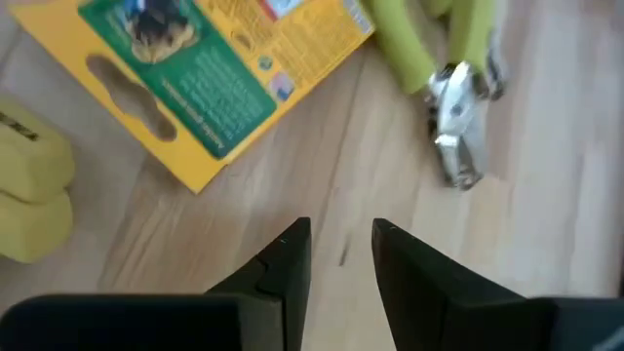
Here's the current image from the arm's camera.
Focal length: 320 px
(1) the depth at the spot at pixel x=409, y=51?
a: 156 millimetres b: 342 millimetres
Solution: a
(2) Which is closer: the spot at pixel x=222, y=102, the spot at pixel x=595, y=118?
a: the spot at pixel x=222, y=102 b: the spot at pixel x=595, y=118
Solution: a
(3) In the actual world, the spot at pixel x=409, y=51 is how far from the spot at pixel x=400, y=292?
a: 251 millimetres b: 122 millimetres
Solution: b
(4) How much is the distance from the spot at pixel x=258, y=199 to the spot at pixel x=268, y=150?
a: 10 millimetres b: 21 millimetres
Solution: b
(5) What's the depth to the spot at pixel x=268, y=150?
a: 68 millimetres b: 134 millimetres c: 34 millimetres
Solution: b
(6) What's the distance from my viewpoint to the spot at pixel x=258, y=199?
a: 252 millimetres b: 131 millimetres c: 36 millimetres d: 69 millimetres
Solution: b
